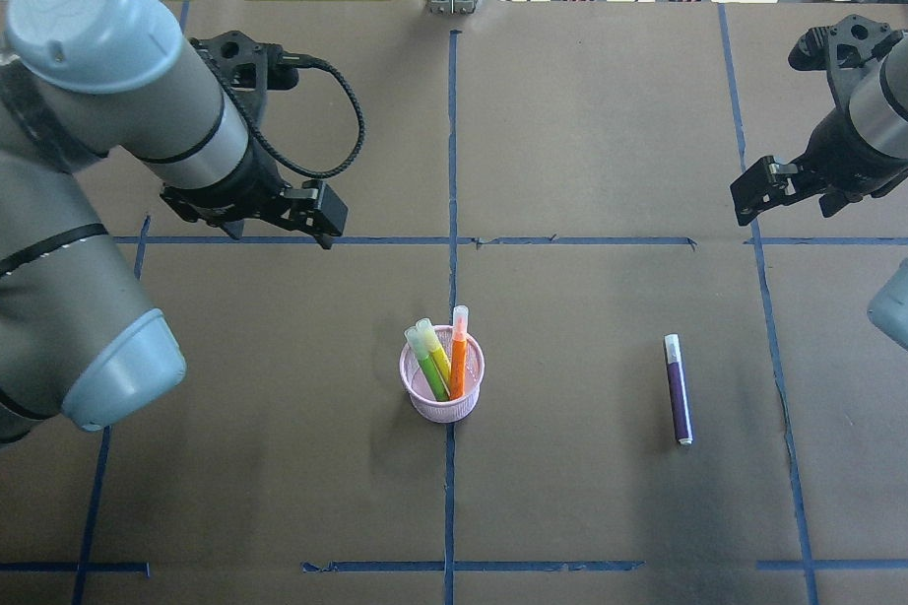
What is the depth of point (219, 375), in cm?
82.7
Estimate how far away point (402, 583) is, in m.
0.750
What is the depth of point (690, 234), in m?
0.899
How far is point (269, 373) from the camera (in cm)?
82.8
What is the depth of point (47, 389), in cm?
40.5
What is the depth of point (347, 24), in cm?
102.3
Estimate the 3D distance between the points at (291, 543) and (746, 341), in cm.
59.1
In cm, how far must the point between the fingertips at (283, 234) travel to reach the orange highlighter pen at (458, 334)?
20.8
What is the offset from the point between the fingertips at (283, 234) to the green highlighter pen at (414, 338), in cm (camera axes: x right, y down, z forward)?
12.2, 10.3, 6.8
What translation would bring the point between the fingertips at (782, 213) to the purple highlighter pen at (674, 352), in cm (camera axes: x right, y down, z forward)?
-7.3, 14.8, 12.9
